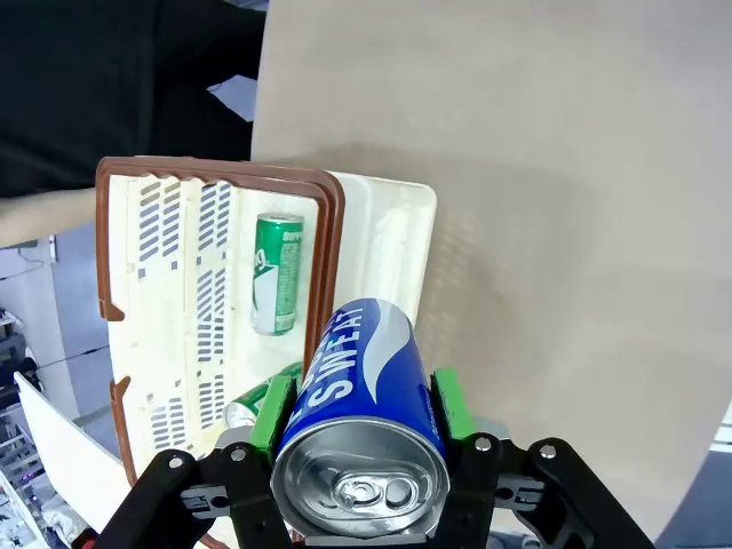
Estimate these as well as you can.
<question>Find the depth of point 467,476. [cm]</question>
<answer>8.8 centimeters.</answer>
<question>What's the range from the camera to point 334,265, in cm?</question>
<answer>23.3 centimeters.</answer>
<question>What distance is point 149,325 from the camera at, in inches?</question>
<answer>15.7 inches.</answer>
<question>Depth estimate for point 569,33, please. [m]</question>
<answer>0.309 meters.</answer>
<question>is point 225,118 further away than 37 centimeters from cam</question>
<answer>Yes.</answer>
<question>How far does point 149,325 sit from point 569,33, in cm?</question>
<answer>51.5 centimeters.</answer>
